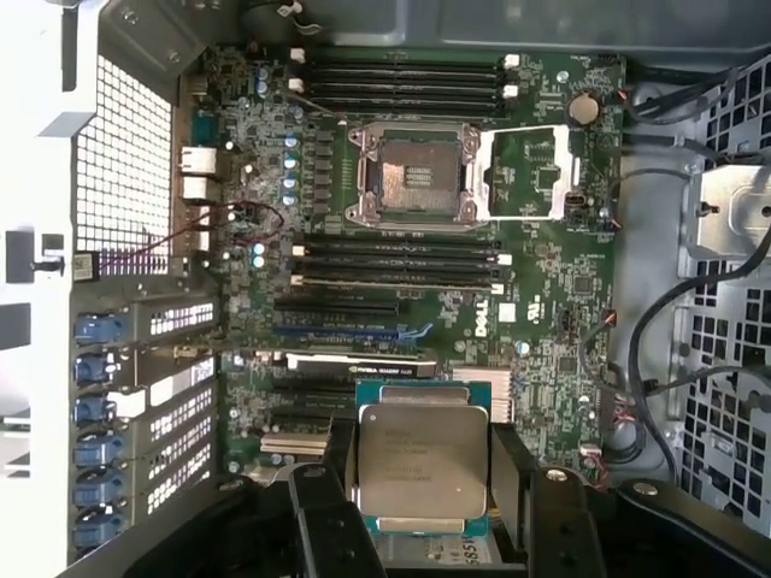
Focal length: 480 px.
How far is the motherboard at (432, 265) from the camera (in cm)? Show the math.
True size ≈ 28.9 cm
Endpoints: (214, 261), (612, 269)
Apparent size = √((612 − 214)² + (269 − 261)²) = 398 px
Depth = focal length × true size / apparent size = 480 × 28.9 / 398 = 34.9 cm
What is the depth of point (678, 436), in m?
0.36
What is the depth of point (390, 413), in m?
0.15
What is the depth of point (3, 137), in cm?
37.5
